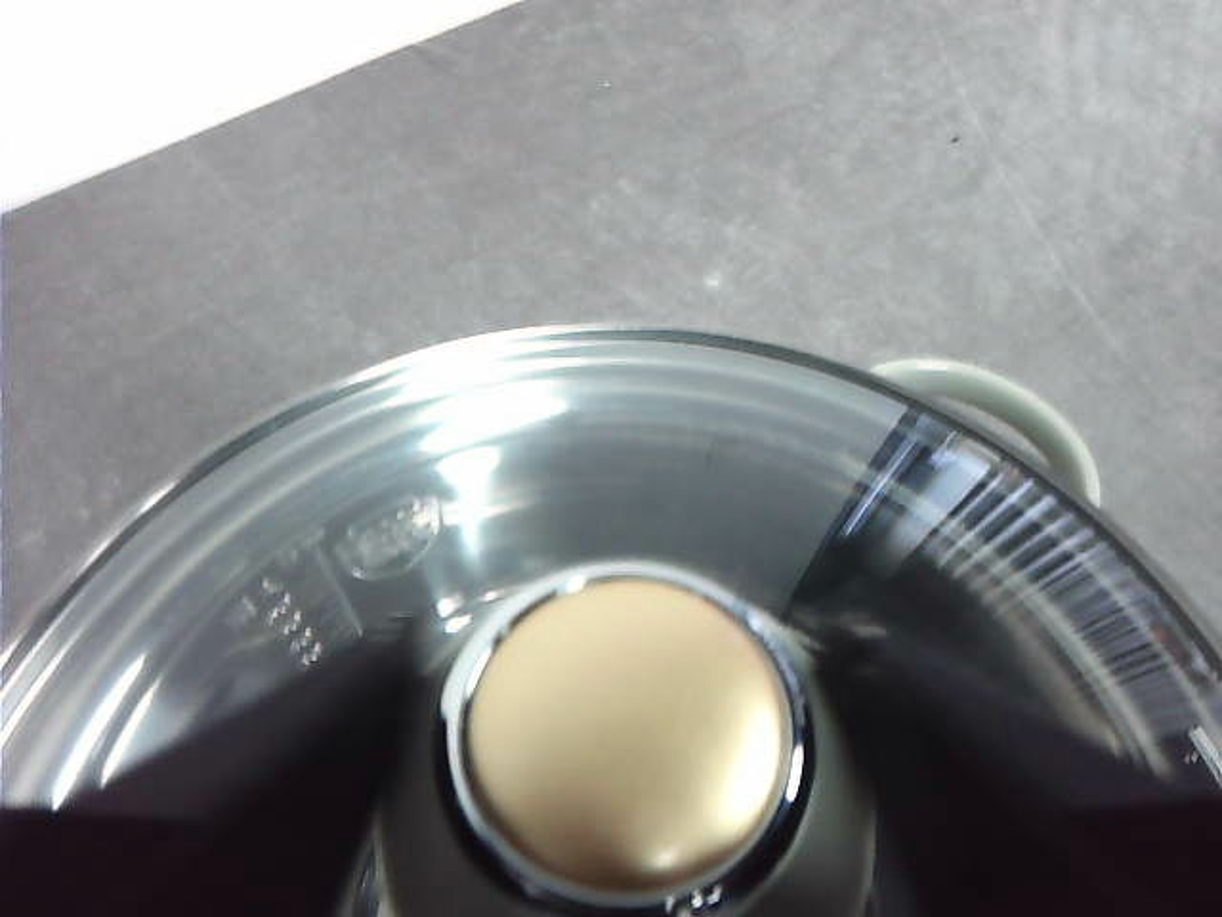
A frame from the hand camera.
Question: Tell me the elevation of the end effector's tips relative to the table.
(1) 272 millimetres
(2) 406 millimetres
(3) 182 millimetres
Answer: 3

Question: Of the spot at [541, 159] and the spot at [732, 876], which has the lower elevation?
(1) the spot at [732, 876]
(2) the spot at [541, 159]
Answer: 2

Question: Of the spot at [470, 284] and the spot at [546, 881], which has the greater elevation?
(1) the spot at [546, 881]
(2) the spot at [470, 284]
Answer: 1

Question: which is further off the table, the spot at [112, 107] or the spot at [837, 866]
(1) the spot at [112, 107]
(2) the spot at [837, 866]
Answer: 2

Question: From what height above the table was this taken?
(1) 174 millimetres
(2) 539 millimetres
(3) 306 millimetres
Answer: 3

